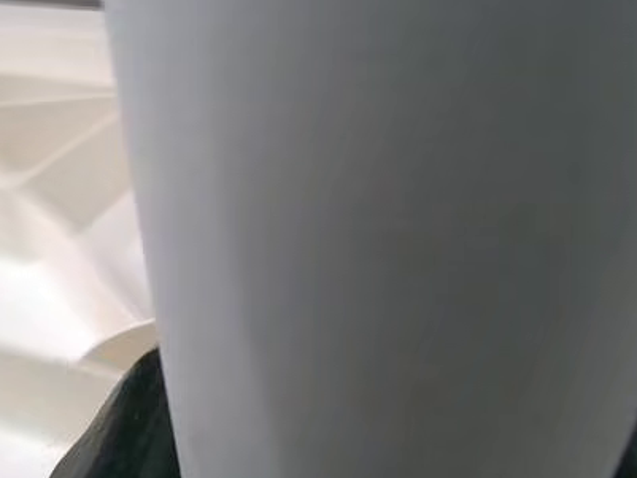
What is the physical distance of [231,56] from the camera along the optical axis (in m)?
0.046

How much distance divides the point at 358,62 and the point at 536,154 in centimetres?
1.4

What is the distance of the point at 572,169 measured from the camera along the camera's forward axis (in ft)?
0.151

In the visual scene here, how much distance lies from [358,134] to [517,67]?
1.1 centimetres

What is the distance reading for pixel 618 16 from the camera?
0.042 m

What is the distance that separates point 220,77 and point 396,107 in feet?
0.042

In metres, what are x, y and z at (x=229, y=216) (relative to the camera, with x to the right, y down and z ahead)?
(-0.007, -0.002, 0.051)

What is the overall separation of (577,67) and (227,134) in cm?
2.4

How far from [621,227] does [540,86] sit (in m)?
0.014

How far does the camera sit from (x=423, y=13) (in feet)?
0.139

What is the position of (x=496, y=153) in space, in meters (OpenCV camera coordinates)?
(0.012, -0.006, 0.046)

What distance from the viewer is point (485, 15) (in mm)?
42

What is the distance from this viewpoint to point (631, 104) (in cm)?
4.5

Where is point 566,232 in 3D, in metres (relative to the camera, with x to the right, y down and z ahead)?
(0.018, 0.000, 0.048)

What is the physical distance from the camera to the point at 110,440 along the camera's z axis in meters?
0.060

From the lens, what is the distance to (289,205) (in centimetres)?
4.9

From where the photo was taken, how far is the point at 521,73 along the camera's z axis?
43mm
